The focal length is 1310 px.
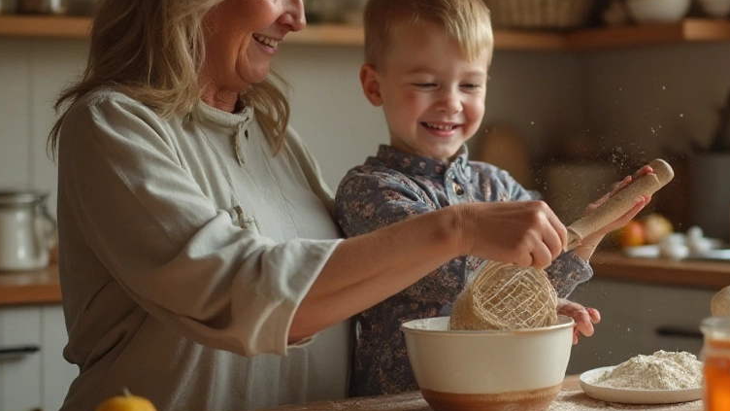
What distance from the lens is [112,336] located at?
1721mm

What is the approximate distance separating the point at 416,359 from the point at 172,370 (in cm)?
37

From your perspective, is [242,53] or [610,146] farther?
[610,146]

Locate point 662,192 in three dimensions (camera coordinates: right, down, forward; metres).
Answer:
(0.83, -0.03, 3.62)

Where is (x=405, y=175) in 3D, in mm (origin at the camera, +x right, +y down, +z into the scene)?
(61, -45, 1972)

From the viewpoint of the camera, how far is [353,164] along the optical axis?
3.85 metres

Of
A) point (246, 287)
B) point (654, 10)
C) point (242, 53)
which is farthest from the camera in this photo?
point (654, 10)

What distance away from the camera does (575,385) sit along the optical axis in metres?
1.78

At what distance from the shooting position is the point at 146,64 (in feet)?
5.77

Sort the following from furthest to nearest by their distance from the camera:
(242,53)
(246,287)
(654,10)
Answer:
(654,10), (242,53), (246,287)

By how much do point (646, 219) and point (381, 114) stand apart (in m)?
0.90

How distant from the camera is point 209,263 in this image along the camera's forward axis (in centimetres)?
144

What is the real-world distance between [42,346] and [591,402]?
1.73 m

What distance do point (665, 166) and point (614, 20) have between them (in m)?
2.31

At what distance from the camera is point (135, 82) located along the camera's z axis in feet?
5.70

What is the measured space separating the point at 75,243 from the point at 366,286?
455mm

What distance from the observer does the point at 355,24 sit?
3.65 meters

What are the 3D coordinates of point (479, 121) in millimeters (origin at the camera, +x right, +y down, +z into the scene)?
(172, -126, 1967)

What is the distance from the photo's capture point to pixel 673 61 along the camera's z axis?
12.5 feet

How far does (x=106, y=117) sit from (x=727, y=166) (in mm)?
2308

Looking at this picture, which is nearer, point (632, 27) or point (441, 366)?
point (441, 366)

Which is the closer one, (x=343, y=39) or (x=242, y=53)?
(x=242, y=53)

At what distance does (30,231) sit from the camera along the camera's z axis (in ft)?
10.9
